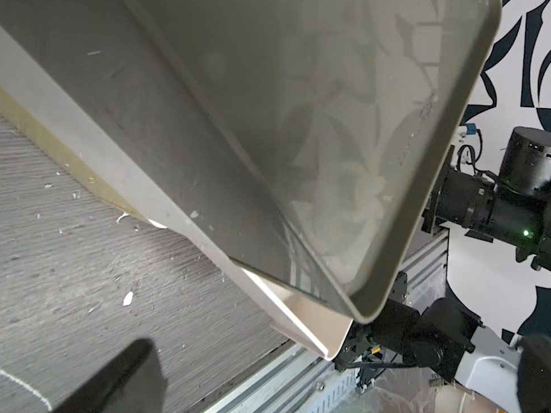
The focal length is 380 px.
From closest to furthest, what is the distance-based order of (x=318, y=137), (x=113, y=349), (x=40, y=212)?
(x=318, y=137), (x=40, y=212), (x=113, y=349)

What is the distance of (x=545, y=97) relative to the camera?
0.609 metres

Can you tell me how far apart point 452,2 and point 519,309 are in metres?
0.763

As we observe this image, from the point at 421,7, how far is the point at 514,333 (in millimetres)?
814

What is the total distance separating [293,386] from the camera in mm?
485

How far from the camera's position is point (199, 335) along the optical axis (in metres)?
0.372

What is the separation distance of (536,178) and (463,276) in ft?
1.722

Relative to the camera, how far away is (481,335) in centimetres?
48.0

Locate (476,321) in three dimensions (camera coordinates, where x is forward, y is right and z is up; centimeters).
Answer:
(49.6, 27.1, -14.2)

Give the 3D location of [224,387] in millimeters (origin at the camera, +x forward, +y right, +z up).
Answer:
(414, -45, -163)

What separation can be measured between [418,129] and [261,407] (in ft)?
1.249

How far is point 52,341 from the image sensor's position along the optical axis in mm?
287

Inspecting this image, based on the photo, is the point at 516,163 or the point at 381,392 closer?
the point at 516,163

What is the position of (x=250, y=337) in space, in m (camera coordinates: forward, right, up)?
(0.421, -0.021, -0.122)

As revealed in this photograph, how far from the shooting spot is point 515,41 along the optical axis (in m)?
0.621

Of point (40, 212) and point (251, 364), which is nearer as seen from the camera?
point (40, 212)

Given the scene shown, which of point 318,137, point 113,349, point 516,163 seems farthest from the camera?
point 516,163

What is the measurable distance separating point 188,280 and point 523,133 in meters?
0.341

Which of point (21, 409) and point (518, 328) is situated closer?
point (21, 409)

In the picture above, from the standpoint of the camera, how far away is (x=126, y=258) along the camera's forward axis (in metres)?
0.309

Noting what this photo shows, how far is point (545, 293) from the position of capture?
2.275 ft

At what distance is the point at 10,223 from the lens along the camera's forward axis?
25.4 centimetres

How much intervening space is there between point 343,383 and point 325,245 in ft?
1.646
